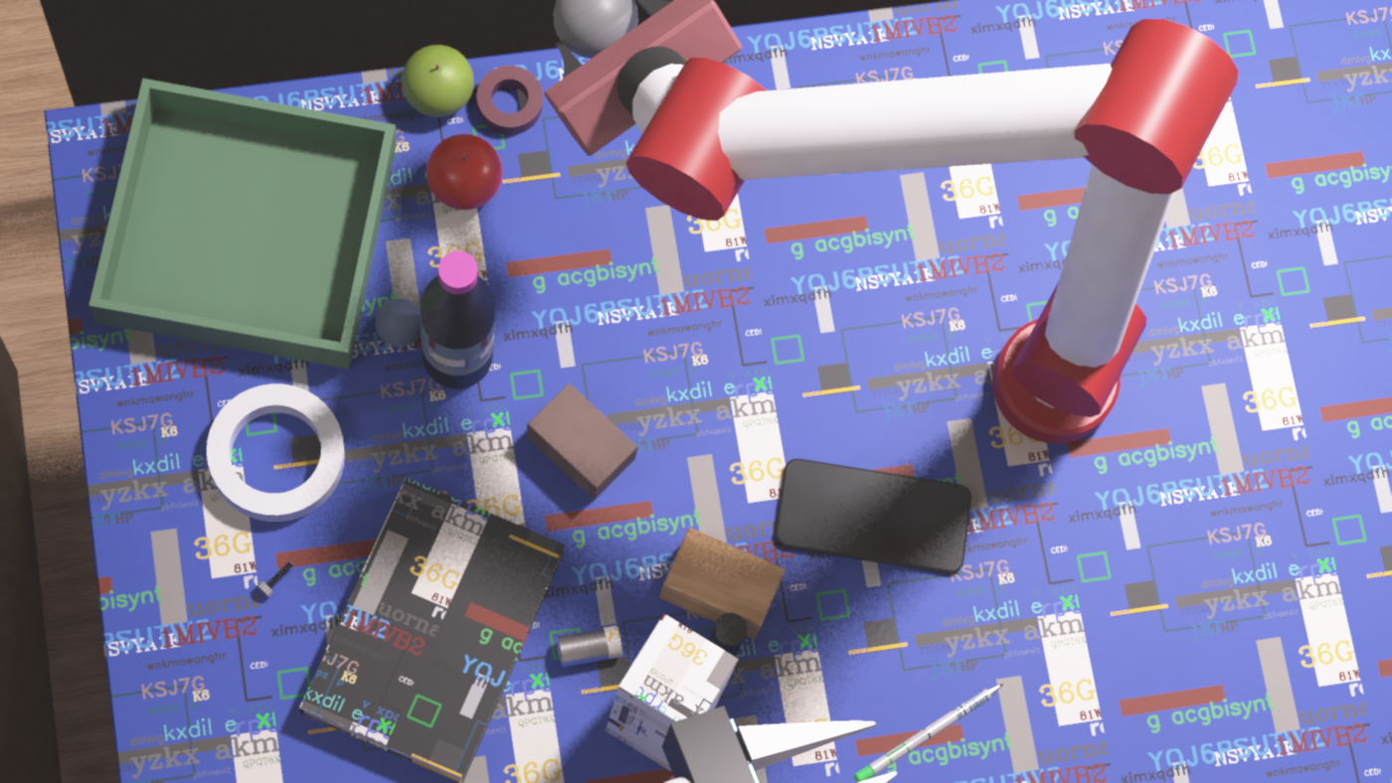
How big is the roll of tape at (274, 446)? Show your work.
Actual size ~ 11.7 cm
Opposite edges: (265, 384), (285, 520)
Size in pixels = sqrt((285 - 265)**2 + (520 - 384)**2) = 137 px
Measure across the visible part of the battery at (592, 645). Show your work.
Actual size ~ 5.1 cm
Opposite edges: (557, 652), (619, 640)
Size in pixels = sqrt((619 - 557)**2 + (652 - 640)**2) = 63 px
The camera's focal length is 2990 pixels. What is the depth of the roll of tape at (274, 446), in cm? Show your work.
Depth = focal length * actual size / size in pixels = 2990 * 11.7 / 137 = 255.4 cm
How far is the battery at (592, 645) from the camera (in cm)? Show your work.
Depth = focal length * actual size / size in pixels = 2990 * 5.1 / 63 = 242.0 cm
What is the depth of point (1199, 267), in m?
2.608
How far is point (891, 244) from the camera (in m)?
2.591
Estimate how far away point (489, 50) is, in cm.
310.0
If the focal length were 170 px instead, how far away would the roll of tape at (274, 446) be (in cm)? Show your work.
Depth = focal length * actual size / size in pixels = 170 * 11.7 / 137 = 14.5 cm
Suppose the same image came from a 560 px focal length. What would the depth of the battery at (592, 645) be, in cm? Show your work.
Depth = focal length * actual size / size in pixels = 560 * 5.1 / 63 = 45.3 cm
